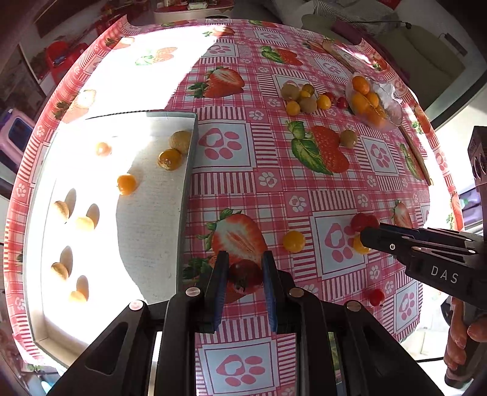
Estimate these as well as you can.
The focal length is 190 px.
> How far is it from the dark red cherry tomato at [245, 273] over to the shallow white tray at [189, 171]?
About 0.105 meters, straight-line.
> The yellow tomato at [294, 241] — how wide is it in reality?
It measures about 0.022 meters.
